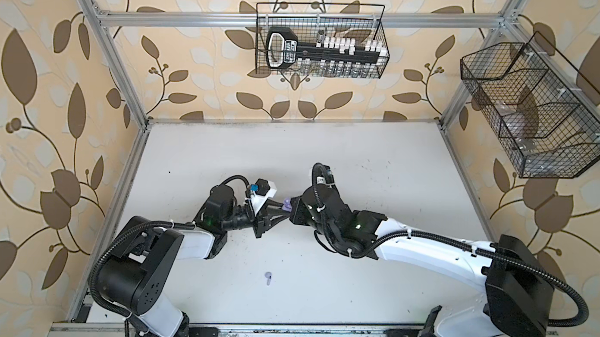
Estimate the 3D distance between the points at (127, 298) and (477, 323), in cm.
55.6
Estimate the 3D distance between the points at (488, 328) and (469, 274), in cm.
14.3
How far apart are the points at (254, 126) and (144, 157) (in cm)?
41.7
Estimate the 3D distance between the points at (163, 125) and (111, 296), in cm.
84.5
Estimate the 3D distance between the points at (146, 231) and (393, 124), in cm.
100.4
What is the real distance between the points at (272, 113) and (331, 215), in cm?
70.0
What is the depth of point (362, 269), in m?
0.872
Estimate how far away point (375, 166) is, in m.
1.091
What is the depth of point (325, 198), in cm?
60.7
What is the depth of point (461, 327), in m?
0.566
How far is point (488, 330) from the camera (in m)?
0.523
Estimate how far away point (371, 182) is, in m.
1.057
